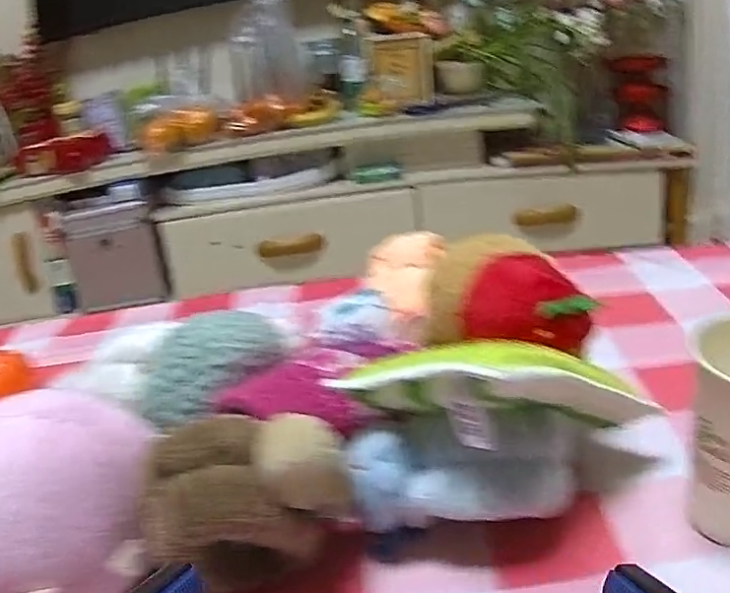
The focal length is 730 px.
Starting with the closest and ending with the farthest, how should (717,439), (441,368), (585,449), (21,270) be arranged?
(717,439) < (441,368) < (585,449) < (21,270)

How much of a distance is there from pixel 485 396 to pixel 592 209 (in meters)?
1.223

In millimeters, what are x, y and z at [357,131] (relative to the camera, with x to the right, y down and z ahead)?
(-17, -311, 1359)

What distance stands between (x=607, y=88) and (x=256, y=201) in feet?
2.545

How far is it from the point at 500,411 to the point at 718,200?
1284 mm

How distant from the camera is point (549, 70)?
1392 mm

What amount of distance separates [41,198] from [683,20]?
1.415 metres

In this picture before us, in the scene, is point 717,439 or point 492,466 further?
point 492,466

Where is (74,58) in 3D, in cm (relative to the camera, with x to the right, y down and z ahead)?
(-68.0, -57.4, 157.4)

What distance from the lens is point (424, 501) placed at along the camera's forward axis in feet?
0.876

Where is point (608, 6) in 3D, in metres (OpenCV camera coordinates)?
(0.488, -0.614, 1.382)

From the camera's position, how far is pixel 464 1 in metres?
1.503

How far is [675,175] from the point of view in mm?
1378

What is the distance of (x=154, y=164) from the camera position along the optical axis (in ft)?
4.522

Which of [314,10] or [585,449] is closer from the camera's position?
[585,449]

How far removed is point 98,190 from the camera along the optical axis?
1.431m

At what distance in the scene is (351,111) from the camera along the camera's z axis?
145.0 centimetres

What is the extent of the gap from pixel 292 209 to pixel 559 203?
51.3cm

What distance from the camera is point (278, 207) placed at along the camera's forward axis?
139.3cm

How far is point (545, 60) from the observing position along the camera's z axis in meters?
1.402

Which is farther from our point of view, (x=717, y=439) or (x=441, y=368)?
(x=441, y=368)

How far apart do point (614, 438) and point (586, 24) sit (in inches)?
49.03

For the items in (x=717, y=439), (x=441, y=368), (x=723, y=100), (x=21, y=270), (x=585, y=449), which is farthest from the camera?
(x=21, y=270)
